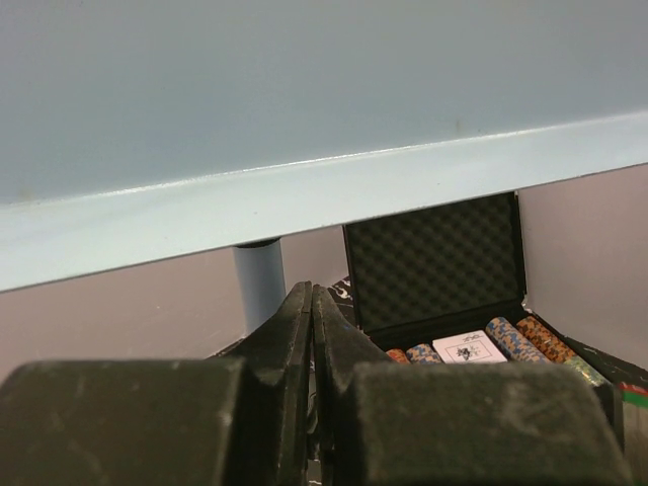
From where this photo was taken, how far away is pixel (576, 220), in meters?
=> 0.598
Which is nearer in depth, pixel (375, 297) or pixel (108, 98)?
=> pixel (108, 98)
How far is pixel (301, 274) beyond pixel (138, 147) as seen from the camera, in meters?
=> 0.659
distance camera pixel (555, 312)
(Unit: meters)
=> 0.674
